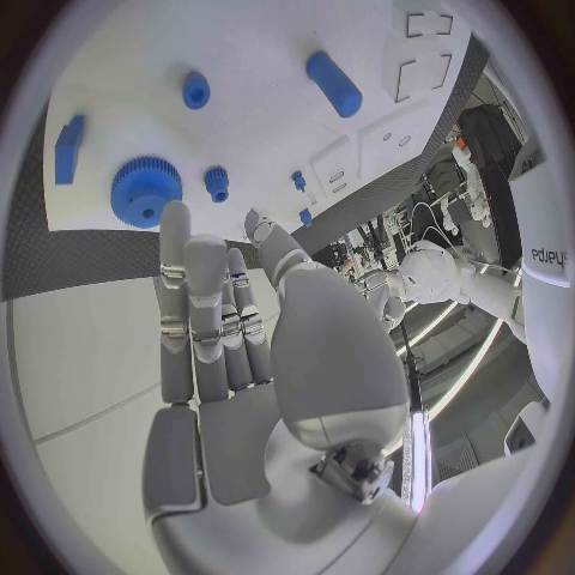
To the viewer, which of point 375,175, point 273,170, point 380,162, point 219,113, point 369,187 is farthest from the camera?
point 369,187

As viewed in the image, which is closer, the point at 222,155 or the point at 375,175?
the point at 222,155

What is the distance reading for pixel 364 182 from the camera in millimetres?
275

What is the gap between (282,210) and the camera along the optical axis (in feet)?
0.85

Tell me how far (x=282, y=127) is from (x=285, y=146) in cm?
2.4

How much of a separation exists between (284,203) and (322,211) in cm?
13.2

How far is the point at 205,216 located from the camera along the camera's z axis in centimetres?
18.1

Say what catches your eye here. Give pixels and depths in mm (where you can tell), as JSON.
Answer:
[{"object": "large blue gear", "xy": [146, 193], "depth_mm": 88}, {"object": "short blue round peg", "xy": [197, 90]}, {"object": "smaller blue gear", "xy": [217, 182], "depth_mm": 127}, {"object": "flat blue block", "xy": [67, 149]}]

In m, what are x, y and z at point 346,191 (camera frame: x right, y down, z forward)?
(0.126, -0.151, 0.281)

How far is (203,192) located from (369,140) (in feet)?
0.69

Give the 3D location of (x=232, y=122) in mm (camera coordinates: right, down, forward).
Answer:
(-37, -98, 93)

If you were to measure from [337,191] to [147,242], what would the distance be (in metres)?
0.30

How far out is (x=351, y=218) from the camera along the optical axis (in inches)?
19.64

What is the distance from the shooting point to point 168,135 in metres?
0.08

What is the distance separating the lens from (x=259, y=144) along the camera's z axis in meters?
0.12

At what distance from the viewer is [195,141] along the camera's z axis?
9.3 cm

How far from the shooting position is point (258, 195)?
19.6 cm

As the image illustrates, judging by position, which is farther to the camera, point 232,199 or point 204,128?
point 232,199
